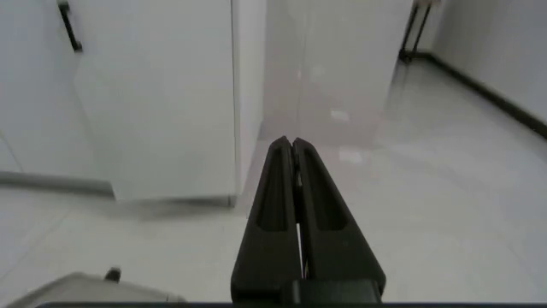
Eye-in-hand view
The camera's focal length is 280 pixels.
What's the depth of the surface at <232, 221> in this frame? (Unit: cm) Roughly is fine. 97 centimeters.
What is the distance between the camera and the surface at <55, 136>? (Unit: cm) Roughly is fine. 89 centimeters.
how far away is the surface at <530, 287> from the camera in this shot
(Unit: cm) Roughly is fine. 82 centimeters.
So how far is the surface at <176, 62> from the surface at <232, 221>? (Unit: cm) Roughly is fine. 55 centimeters.
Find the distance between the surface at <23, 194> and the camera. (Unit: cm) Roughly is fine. 106 centimeters.
